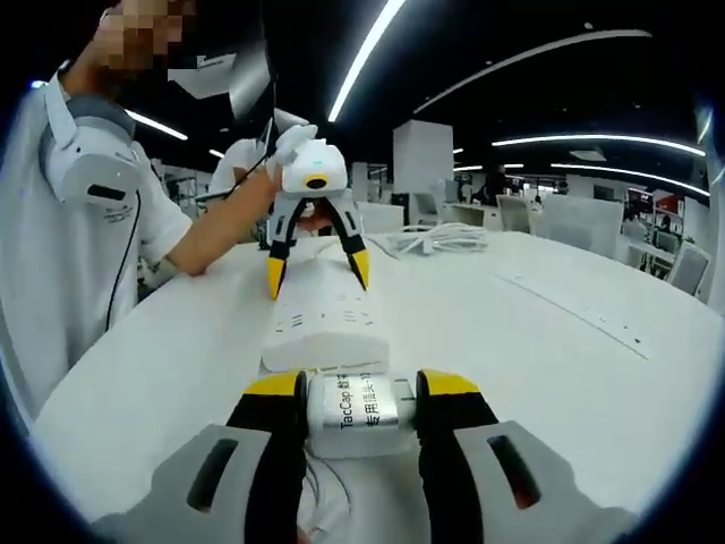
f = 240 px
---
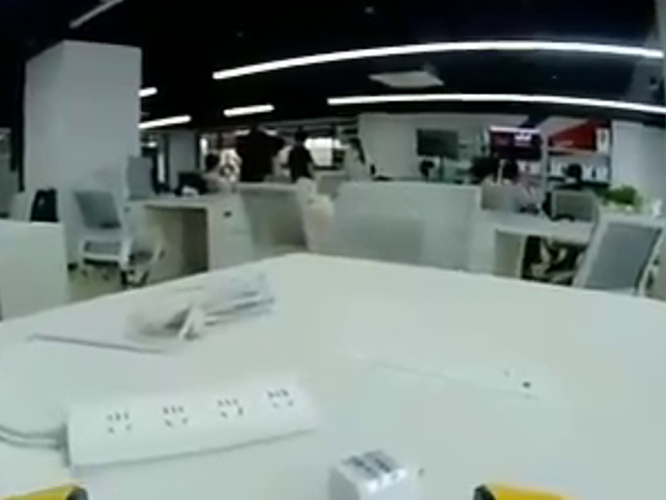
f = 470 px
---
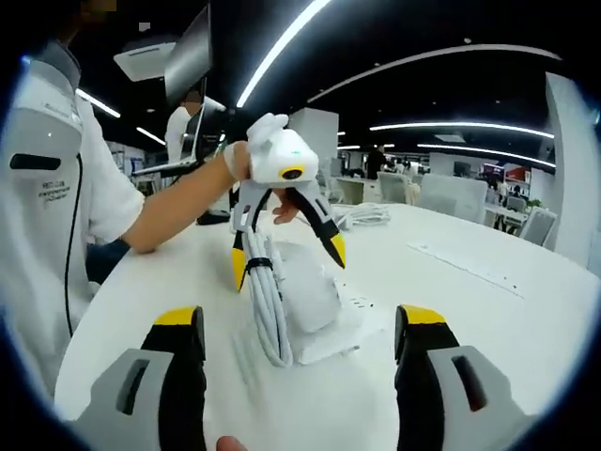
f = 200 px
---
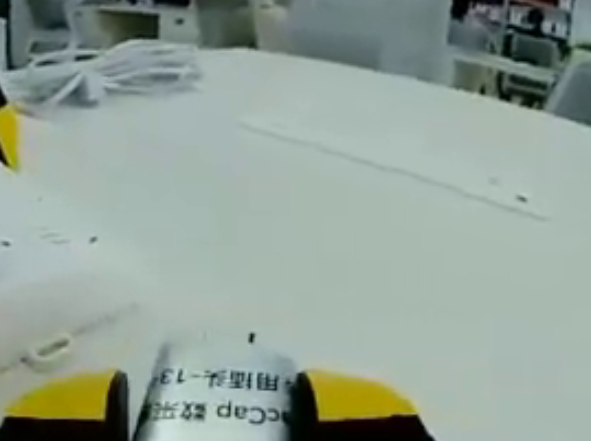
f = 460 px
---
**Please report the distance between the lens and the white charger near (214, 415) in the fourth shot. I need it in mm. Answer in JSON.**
{"value_mm": 89}

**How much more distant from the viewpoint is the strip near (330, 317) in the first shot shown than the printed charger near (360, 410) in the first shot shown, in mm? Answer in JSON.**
{"value_mm": 90}

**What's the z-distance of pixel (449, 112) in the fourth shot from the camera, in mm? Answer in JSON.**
{"value_mm": 609}

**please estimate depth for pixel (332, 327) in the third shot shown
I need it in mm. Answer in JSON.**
{"value_mm": 142}

